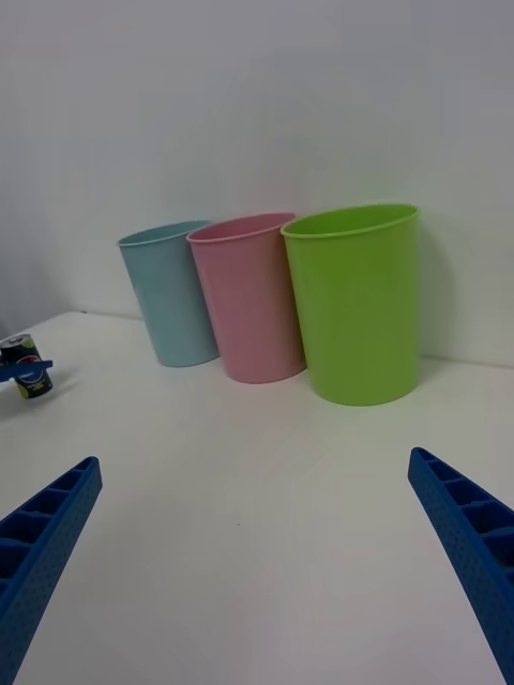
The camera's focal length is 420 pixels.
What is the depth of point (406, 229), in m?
0.428
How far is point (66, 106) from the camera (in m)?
0.769
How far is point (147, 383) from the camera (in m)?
0.702
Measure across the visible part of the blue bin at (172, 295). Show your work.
Physical span: about 25.1 cm
Edges: (163, 226), (187, 367)
Span in pixels = sqrt((187 - 163)^2 + (367 - 226)^2) = 143 px
